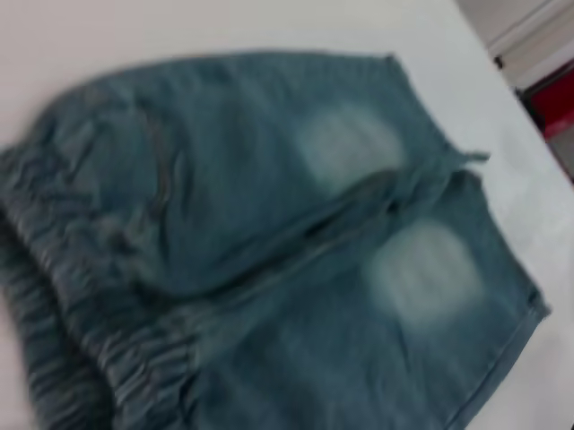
[request] Depth to the spot at (111, 160), please. (Unit: cm) A rough figure will do.
[reply] 32
[request] How far does the spot at (32, 36) lie from the point of view of this shot (cm)? A rough figure will do.
[reply] 34
[request] Tell me the depth offset from the spot at (61, 322) to the spot at (236, 123). (Unit: cm) A rough figure will do.
[reply] 14
